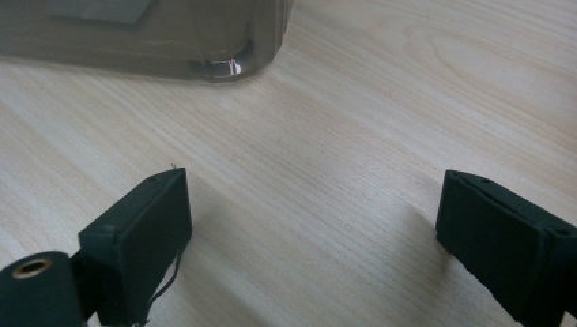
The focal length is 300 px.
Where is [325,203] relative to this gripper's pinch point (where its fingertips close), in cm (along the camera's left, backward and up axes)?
(-0.5, 0.6, -0.8)

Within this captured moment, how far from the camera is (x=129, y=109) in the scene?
12.5 centimetres

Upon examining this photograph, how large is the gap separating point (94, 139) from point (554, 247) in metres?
0.145

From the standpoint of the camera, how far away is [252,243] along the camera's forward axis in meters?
0.100

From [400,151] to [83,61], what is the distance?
0.148 metres

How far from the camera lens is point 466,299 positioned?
9.2 cm

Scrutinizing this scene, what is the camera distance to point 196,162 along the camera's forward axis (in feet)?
0.373

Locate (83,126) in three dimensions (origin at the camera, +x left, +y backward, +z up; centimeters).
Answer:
(8.4, -12.1, 1.5)

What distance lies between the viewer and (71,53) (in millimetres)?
140

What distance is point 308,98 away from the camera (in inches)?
5.10

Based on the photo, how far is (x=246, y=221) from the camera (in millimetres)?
103

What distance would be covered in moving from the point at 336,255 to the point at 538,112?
111 mm

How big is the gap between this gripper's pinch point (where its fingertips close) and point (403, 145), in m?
0.041

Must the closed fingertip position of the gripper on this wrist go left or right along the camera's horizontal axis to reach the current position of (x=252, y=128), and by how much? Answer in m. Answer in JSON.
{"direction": "left", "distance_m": 0.023}

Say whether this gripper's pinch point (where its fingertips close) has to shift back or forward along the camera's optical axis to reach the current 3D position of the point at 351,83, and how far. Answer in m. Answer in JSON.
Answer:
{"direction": "forward", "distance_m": 0.021}

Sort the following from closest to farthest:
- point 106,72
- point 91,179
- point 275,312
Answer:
point 275,312
point 91,179
point 106,72

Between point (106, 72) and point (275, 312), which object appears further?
point (106, 72)

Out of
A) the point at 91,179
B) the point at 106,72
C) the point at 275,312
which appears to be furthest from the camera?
the point at 106,72

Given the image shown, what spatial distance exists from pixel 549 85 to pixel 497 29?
40 mm

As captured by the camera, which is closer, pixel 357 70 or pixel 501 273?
pixel 501 273

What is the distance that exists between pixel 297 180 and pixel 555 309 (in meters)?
0.076

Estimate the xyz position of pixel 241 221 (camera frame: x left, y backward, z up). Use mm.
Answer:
(16, -103, -20)

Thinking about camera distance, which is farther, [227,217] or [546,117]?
[546,117]

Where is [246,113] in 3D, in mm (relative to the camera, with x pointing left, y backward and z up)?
(17, -125, 21)

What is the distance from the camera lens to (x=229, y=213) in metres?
0.104

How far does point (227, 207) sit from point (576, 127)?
0.483ft

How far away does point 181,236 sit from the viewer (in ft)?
0.287
